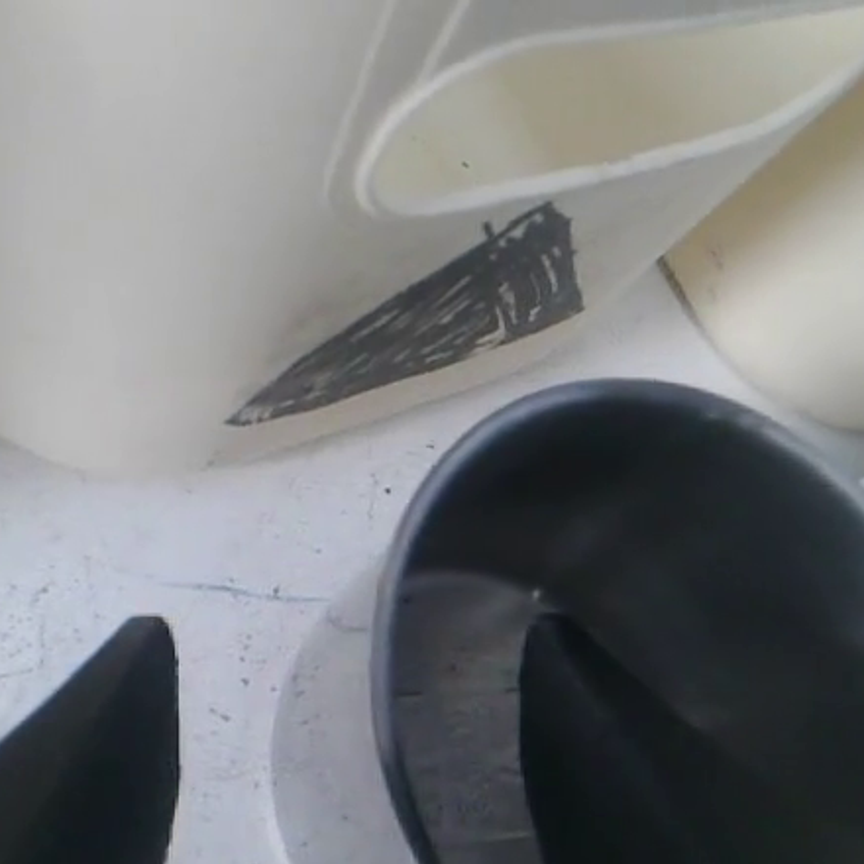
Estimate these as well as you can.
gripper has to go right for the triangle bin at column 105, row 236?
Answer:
no
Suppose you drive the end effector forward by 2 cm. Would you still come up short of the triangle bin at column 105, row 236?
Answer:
no
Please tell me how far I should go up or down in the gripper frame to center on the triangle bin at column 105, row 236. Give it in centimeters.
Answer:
up: 5.4 cm
